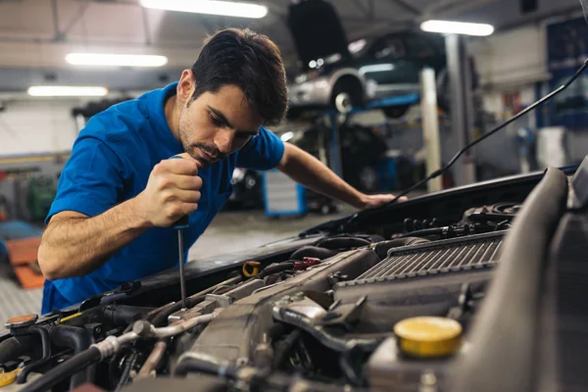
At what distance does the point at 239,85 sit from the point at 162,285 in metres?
0.55

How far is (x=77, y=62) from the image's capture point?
6.80m

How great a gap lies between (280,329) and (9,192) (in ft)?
38.2

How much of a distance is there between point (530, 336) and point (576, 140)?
997cm

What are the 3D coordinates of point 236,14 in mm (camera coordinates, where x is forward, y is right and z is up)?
(5609, -696, 2206)

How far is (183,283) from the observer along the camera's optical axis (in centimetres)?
92

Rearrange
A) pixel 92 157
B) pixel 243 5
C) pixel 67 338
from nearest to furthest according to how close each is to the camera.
pixel 67 338, pixel 92 157, pixel 243 5

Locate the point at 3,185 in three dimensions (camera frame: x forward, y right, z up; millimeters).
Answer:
(10398, -6536, 231)

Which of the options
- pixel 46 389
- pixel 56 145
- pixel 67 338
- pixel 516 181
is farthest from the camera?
pixel 56 145

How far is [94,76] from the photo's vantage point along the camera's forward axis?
9.70m

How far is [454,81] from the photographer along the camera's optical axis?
20.3 feet

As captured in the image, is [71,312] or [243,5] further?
[243,5]

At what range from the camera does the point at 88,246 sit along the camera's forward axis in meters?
1.07

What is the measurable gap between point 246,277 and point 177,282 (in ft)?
0.56

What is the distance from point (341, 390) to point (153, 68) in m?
10.2

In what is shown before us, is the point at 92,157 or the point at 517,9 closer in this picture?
the point at 92,157

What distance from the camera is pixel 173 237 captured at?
4.71 feet

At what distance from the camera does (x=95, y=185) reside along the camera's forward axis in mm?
1202

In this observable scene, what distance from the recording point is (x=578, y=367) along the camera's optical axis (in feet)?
1.43

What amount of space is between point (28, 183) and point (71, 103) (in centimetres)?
277

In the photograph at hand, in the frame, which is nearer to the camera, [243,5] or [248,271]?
[248,271]

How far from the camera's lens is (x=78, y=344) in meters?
0.84

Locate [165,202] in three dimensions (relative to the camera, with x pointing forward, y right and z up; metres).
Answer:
(0.96, -0.27, -0.01)
